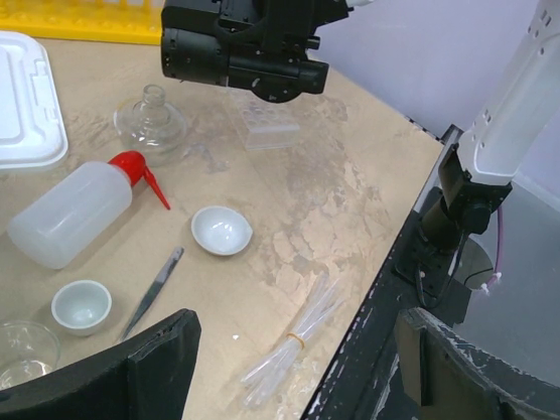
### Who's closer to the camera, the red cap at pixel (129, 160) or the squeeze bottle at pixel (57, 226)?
The squeeze bottle

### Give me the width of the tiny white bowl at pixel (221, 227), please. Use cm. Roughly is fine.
Roughly 7 cm

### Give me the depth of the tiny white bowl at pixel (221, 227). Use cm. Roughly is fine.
Roughly 49 cm

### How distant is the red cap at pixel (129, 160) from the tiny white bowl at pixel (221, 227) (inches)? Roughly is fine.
Roughly 5 in

